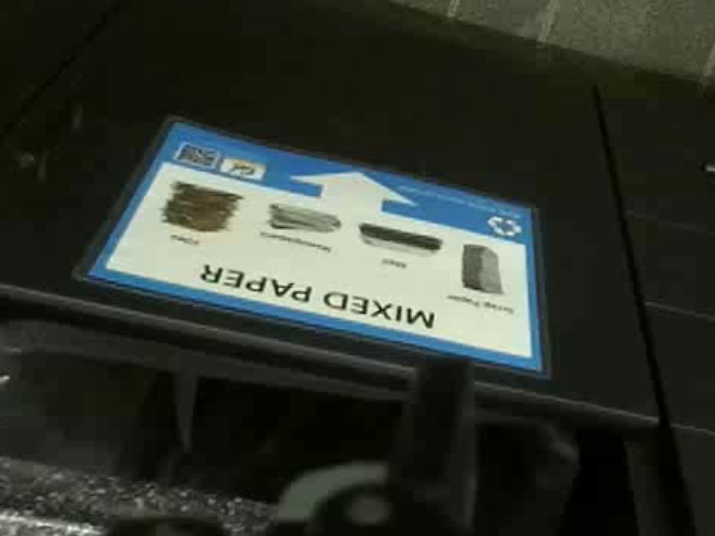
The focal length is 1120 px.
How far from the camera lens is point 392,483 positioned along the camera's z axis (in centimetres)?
12.3

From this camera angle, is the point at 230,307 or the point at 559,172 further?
the point at 559,172

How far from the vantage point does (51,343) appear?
73.4 cm

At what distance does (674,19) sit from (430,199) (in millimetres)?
529

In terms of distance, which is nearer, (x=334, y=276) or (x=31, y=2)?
(x=334, y=276)

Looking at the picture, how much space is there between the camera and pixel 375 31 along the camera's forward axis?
3.749 feet

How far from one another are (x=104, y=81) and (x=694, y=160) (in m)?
0.524

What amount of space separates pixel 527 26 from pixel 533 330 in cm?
61.4

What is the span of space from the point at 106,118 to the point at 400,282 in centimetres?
26.7

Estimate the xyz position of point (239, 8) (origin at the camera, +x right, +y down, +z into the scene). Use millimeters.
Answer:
(-110, -250, 1112)

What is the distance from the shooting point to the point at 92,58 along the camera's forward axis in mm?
950

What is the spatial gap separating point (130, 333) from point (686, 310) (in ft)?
1.255

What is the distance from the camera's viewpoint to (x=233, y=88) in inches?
37.78

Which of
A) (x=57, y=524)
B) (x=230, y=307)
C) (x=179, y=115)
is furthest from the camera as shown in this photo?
(x=179, y=115)

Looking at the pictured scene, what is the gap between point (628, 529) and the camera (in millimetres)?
644

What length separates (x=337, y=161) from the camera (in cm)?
88.5

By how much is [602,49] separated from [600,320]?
588 millimetres

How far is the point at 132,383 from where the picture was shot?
0.841m

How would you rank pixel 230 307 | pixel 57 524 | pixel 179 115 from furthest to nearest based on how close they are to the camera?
pixel 179 115 > pixel 230 307 > pixel 57 524

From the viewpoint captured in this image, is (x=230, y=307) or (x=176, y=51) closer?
(x=230, y=307)

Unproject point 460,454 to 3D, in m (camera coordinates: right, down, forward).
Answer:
(0.012, 0.022, 0.131)

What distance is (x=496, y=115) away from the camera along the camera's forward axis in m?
1.026

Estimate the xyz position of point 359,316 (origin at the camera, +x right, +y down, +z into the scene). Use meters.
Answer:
(0.002, 0.030, 0.715)
